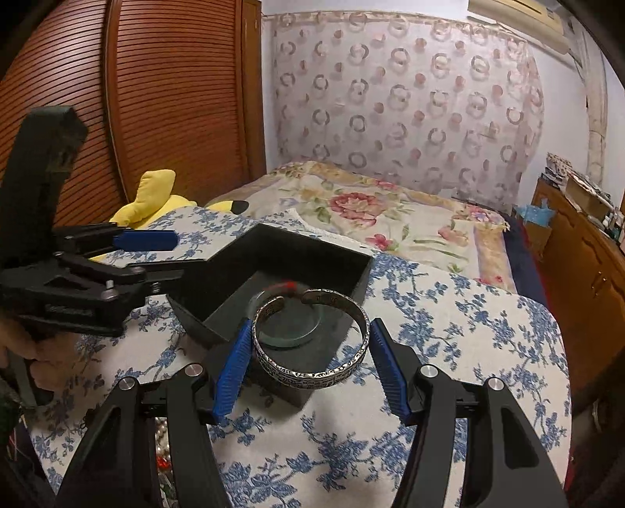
What's the range from the camera to the spot at pixel (316, 201)?
=> 106.2 cm
The spot at pixel (495, 333) is it farther from camera than the spot at pixel (323, 402)?
=> yes
What's the depth of the spot at pixel (391, 365) in this frame?
=> 8.3 cm
Tell me how far into the scene the spot at pixel (319, 358) sits, measured from the camera.
=> 14.2 cm
Say whether the spot at pixel (368, 77) sits closer to the lens than the spot at pixel (123, 136) does.
=> no
What's the length of the vector from the spot at pixel (391, 365) to the spot at pixel (316, 201)?
=> 103.0 cm
Roughly how far is the spot at pixel (495, 333) from the spot at pixel (319, 358) in the actual scene?
=> 19.9 cm
